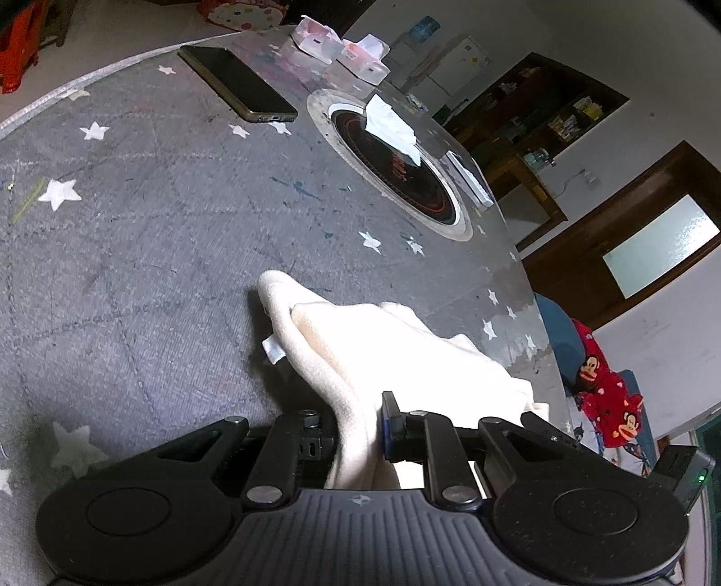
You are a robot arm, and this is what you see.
Where along the depth axis is the grey star-patterned table cover near (135, 235), counting from the camera in cm? Reply in plain English.
Answer:
About 13.9 cm.
Give the pixel coordinates of the black phone.
Answer:
(237, 84)
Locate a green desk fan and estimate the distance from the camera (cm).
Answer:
I can't see the green desk fan here.
